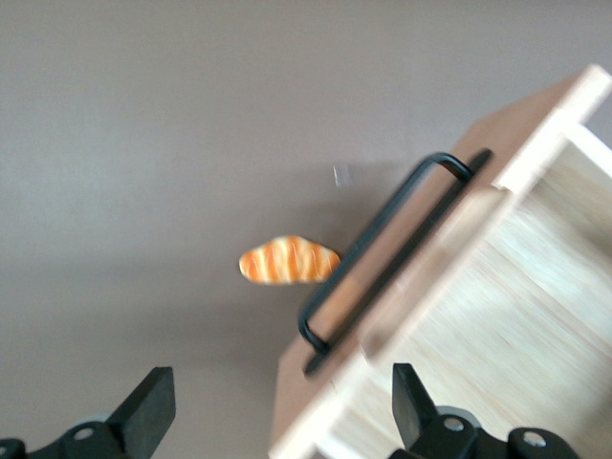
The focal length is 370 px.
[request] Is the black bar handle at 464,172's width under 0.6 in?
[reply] no
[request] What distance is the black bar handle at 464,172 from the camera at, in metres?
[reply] Somewhere near 0.253 m.
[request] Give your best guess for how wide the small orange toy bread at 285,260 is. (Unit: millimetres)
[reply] Around 64 mm, I'd say.
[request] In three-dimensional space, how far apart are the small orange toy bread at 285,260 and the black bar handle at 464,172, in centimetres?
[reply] Around 29.4 cm.
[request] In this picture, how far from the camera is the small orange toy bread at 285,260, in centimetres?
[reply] Estimated at 50.1 cm.
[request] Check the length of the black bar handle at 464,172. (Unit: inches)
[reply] It measures roughly 6.4 in.
